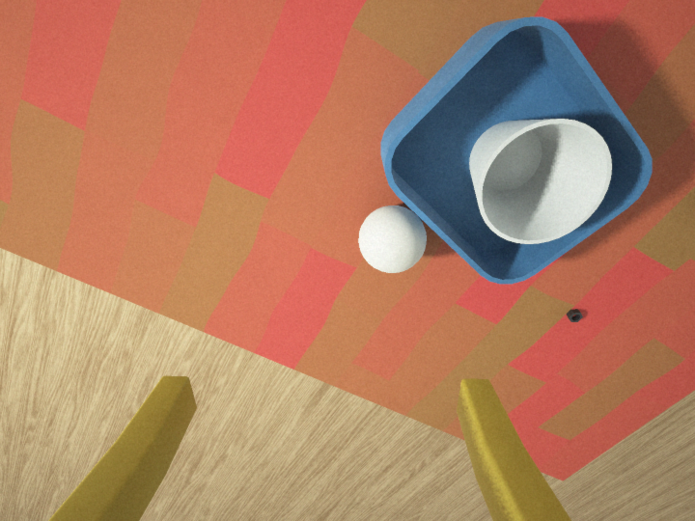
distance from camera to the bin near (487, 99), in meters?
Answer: About 0.313 m.
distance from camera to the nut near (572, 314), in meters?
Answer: About 0.410 m.
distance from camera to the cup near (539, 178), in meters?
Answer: About 0.331 m.
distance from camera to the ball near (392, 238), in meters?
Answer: About 0.315 m.
